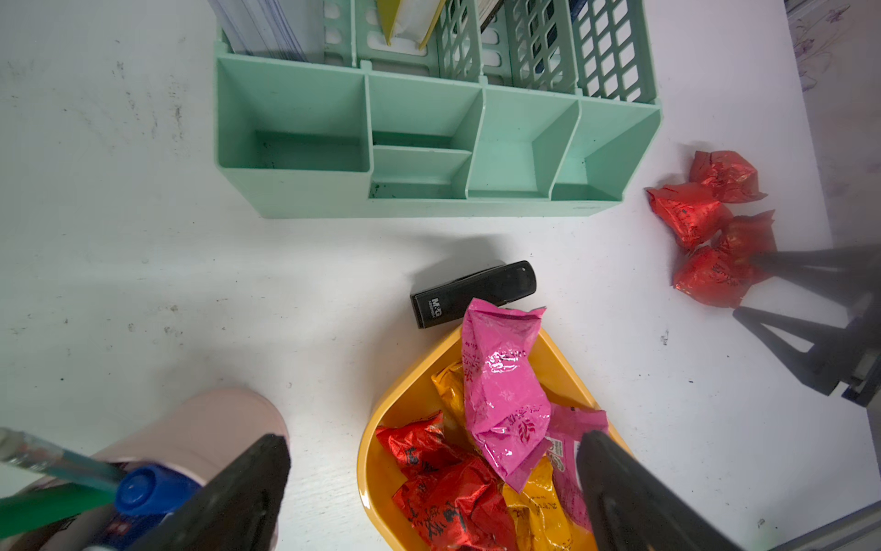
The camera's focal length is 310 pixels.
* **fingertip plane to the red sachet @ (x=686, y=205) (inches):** 10.5
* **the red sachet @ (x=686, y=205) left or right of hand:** right
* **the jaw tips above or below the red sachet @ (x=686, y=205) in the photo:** below
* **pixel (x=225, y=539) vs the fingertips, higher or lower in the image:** lower
